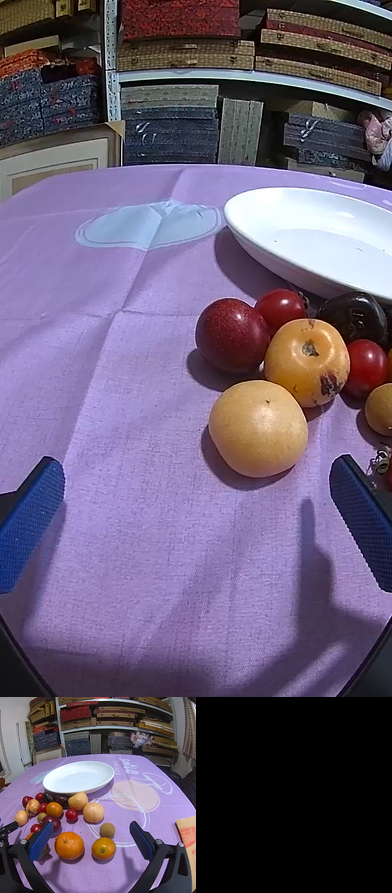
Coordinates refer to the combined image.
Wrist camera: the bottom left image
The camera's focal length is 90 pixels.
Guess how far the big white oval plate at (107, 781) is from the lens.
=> The big white oval plate at (107, 781) has a depth from the camera of 25.3 centimeters.
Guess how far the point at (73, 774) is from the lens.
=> The point at (73, 774) has a depth from the camera of 37.5 centimeters.
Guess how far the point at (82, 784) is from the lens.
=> The point at (82, 784) has a depth from the camera of 30.0 centimeters.
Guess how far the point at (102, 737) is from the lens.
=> The point at (102, 737) has a depth from the camera of 126.4 centimeters.
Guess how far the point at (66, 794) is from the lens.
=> The point at (66, 794) has a depth from the camera of 22.3 centimeters.
